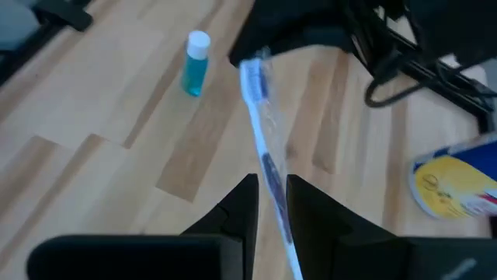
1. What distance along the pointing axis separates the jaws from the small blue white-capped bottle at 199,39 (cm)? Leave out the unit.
18.7
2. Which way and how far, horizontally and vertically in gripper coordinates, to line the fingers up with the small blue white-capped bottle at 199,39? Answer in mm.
left: 62, then up: 63
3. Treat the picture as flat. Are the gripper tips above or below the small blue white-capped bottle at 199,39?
below
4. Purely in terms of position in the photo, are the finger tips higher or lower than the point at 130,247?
higher
